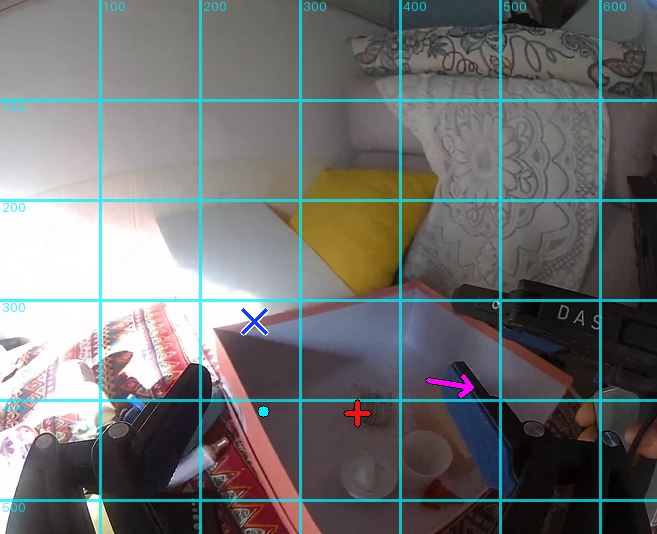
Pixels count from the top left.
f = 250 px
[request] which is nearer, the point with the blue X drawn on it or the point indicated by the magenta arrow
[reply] The point indicated by the magenta arrow
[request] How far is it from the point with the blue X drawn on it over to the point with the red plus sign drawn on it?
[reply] 20.0 cm
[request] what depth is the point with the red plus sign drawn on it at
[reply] 33.5 cm
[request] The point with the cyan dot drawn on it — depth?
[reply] 33.1 cm
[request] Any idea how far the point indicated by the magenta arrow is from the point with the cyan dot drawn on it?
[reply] 33.3 cm
